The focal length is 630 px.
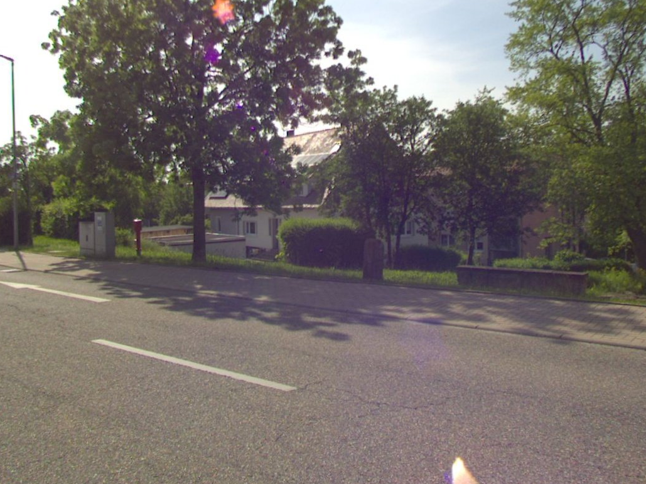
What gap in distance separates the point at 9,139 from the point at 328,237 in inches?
683

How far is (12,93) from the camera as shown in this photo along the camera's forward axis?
2403 centimetres

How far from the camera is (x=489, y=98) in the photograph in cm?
3392

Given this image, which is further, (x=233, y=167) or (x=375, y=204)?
(x=375, y=204)

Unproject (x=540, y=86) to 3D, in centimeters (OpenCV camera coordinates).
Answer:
(1102, -769, 3196)

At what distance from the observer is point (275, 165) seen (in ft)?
55.3

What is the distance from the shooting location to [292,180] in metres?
16.6

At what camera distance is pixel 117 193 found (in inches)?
816

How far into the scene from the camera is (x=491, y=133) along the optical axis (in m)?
27.1

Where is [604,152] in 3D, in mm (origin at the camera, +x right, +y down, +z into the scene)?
(15047, -4729, 34231)

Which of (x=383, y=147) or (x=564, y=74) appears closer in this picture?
(x=383, y=147)

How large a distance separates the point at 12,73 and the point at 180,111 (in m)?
11.7

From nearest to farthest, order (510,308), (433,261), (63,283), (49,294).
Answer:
(510,308)
(49,294)
(63,283)
(433,261)

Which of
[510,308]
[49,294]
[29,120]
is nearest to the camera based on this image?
[510,308]

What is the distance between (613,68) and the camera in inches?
1272

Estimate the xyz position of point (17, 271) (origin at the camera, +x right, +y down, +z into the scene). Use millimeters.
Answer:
(-8389, 785, 16874)

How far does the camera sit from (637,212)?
28.1 m

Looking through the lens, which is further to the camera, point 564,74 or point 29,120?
point 564,74

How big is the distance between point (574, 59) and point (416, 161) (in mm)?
13990

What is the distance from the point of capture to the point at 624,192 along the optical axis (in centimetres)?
2882

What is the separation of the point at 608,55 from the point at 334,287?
28.5 metres

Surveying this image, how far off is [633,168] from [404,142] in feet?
35.5

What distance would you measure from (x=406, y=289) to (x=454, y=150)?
17813mm
